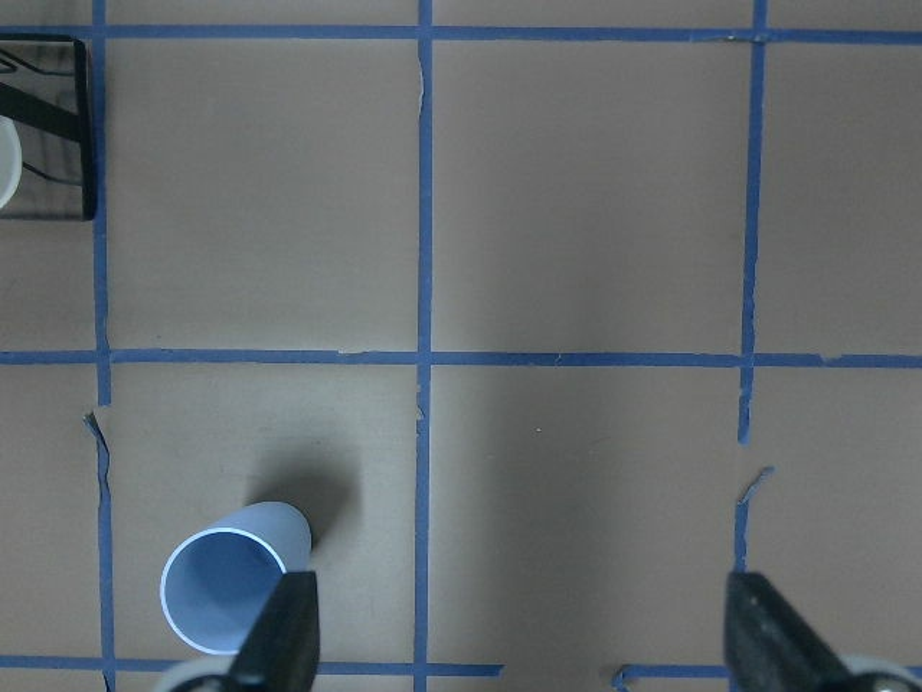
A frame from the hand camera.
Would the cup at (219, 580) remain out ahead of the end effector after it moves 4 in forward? Yep
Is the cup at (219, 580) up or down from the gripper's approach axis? It's down in the gripper's frame.
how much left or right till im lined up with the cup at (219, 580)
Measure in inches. It's 6.6 in to the left.
